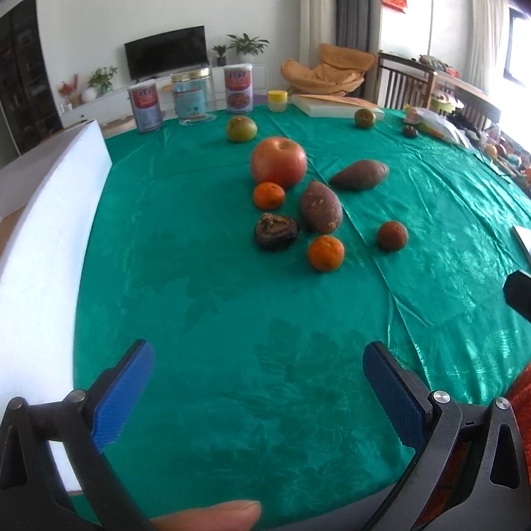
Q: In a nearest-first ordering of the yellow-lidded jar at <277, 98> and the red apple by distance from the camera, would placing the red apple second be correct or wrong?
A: wrong
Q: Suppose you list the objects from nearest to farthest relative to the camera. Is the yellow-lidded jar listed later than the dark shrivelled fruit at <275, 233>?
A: yes
